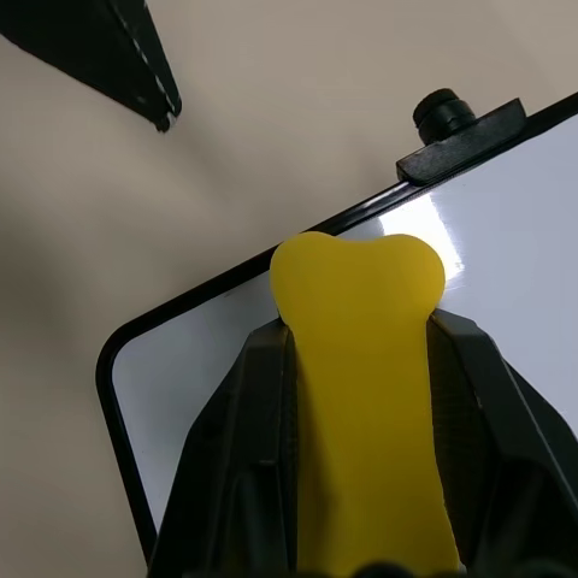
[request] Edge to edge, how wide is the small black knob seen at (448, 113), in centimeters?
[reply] 1.2
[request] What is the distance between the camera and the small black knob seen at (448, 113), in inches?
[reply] 4.4
